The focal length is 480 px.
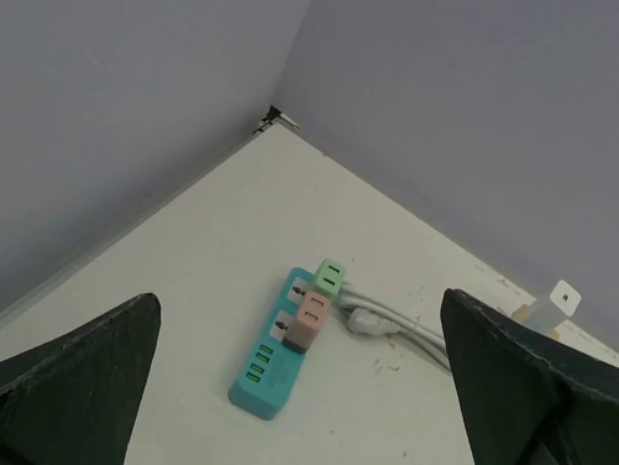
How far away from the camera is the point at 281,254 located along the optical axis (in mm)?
573

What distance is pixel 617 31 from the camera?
523 mm

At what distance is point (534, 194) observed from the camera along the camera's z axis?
2.191 feet

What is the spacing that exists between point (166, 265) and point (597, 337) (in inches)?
25.51

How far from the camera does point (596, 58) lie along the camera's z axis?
54.6cm

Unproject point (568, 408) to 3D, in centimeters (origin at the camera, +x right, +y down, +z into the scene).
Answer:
(4.1, 2.7, 7.4)

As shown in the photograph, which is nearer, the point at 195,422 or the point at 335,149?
the point at 195,422

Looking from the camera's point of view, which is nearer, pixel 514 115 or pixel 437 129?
pixel 514 115

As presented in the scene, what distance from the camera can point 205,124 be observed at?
24.14 inches

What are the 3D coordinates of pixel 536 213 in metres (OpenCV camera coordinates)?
(0.329, -0.028, 0.681)

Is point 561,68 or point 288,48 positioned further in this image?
point 288,48

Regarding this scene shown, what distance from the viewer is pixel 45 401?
0.089 meters

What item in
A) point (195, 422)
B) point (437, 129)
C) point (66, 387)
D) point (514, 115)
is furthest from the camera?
point (437, 129)

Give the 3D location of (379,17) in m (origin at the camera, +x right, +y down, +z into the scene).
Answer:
(0.095, -0.289, 0.637)

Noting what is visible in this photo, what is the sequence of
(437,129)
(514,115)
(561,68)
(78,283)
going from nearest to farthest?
(78,283), (561,68), (514,115), (437,129)

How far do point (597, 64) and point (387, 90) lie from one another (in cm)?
26.8

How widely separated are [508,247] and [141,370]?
692 millimetres

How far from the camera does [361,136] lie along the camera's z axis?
0.745 m

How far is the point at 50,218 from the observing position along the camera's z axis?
442mm

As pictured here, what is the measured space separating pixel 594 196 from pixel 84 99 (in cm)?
61.8

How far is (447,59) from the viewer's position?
0.625 meters

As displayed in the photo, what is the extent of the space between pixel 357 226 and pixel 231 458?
1.133 ft

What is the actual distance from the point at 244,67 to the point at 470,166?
34.6 cm
